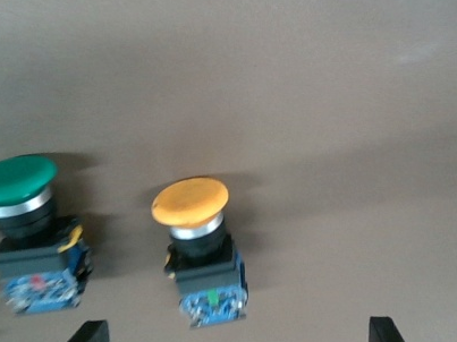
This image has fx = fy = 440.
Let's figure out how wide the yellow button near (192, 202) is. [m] About 0.038 meters, judging by the image.
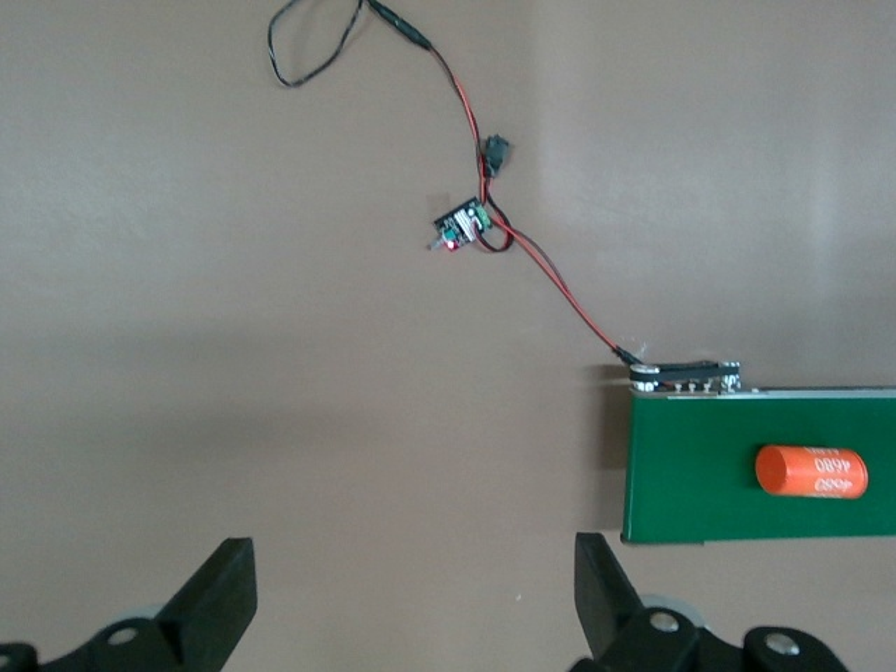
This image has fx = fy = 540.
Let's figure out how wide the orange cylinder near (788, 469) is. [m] About 0.044 meters, judging by the image.
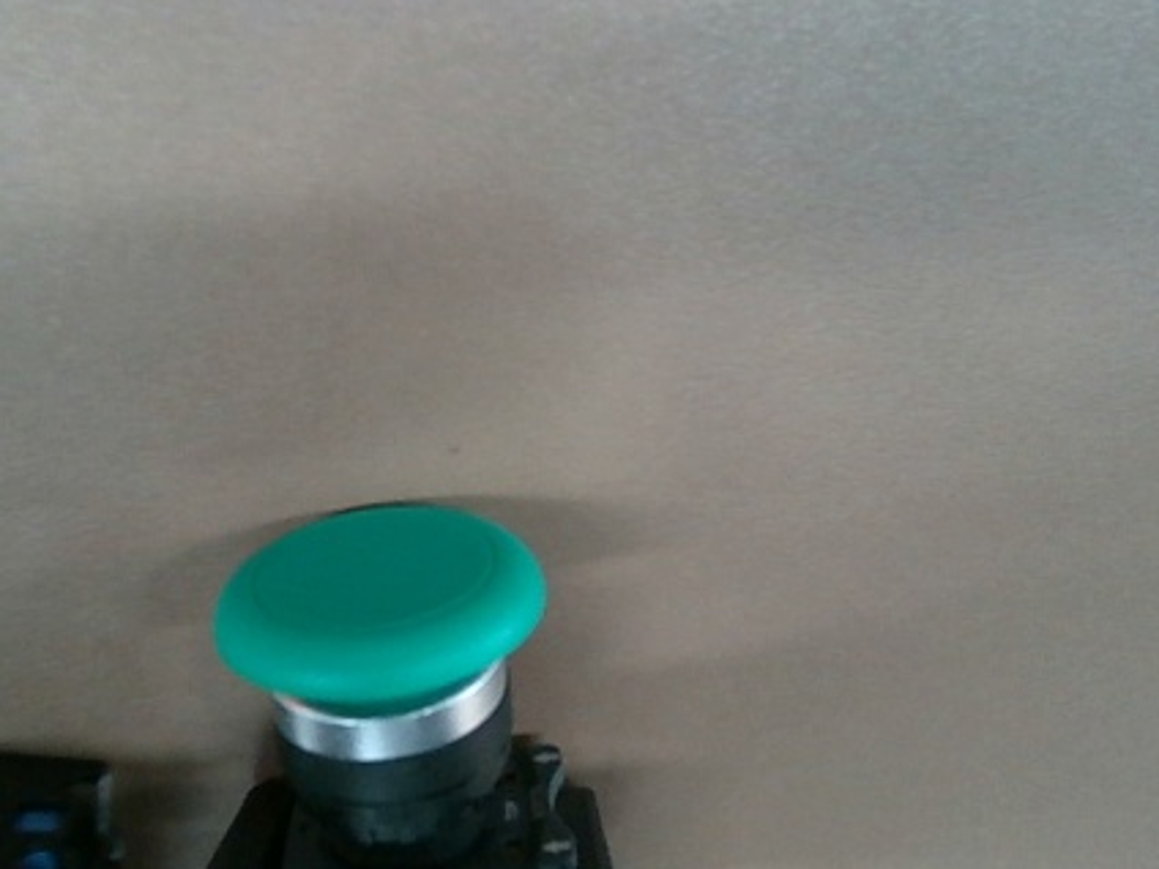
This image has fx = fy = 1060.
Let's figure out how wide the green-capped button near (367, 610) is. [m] About 0.039 meters, judging by the image.
